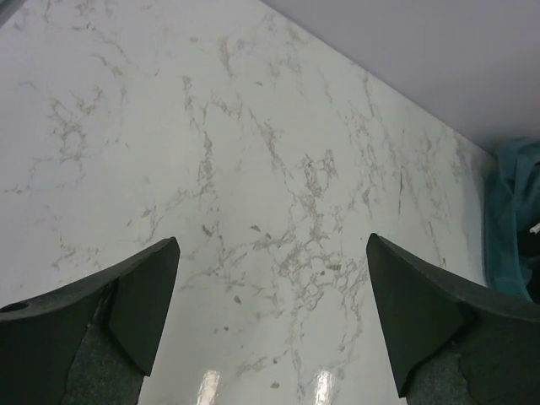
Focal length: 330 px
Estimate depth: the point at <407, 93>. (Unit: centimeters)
66.9cm
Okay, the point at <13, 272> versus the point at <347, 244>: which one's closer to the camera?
the point at <13, 272>
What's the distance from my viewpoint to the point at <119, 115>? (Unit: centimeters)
38.8cm
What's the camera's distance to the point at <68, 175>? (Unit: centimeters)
34.3cm
